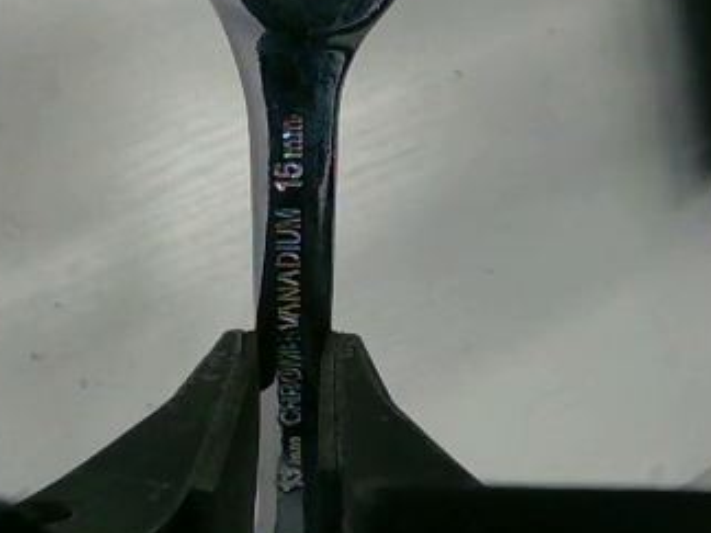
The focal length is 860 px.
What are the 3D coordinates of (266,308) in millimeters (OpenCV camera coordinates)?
(-15, 7, 140)

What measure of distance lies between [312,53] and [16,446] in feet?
0.554

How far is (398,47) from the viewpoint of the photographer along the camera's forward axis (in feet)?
0.819

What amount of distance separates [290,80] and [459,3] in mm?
146

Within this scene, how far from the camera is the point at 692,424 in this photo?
1.136 ft

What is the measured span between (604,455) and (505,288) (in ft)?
0.294

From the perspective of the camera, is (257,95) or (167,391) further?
(167,391)

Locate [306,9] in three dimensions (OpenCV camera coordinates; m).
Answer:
(-0.007, -0.035, 0.117)

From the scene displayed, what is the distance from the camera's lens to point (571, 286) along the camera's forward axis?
30.1 cm

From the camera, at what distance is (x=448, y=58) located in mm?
257

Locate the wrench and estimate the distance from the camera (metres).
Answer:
(299,49), 0.120 metres

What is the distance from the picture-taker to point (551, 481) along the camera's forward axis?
325 mm

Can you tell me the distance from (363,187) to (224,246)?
0.045 metres

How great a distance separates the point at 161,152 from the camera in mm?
231

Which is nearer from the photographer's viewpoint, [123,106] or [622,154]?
[123,106]

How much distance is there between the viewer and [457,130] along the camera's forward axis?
26.6 cm

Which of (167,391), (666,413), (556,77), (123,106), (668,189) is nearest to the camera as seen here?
(123,106)

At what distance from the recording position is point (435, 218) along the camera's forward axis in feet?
0.891
